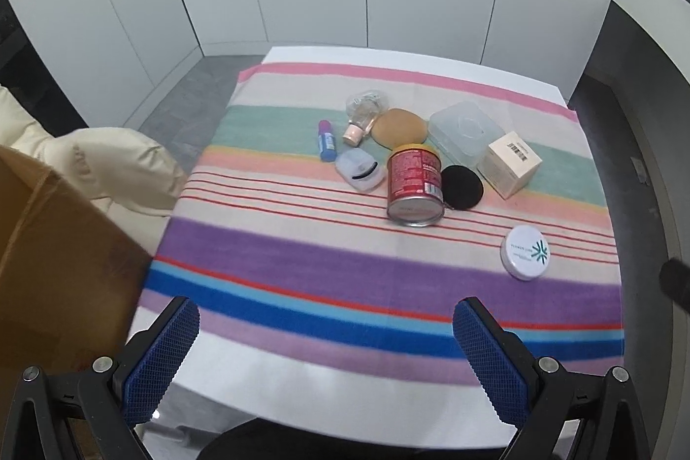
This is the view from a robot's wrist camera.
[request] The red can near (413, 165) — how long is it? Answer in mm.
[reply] 78
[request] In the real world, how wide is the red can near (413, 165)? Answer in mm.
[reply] 48
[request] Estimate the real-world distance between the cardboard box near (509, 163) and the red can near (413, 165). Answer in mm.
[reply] 111
